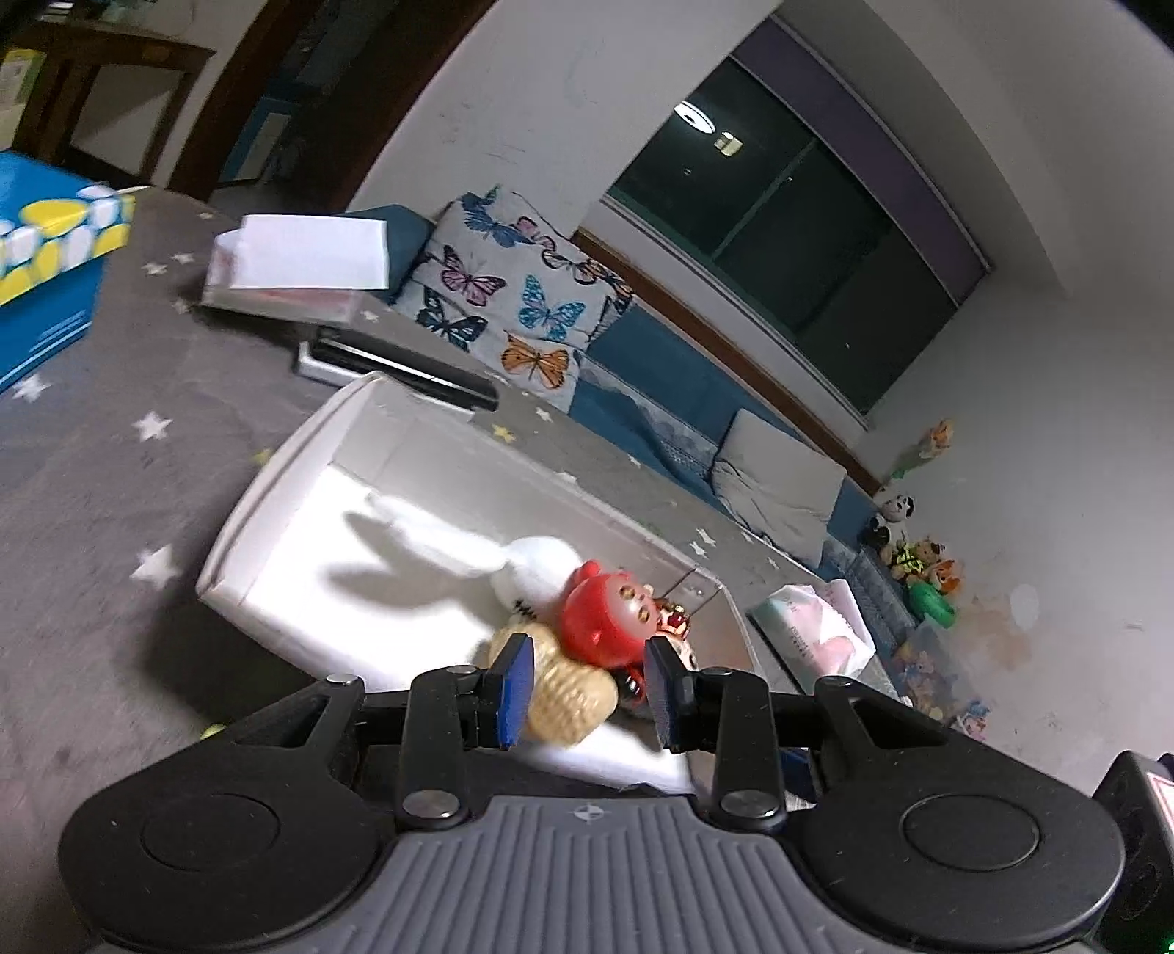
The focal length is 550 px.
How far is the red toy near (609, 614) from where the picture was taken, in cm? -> 26.2 centimetres
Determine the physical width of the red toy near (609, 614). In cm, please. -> 4.9 centimetres
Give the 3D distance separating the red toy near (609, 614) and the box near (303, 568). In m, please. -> 0.153 metres
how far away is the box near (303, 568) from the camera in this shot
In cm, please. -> 24.1 centimetres
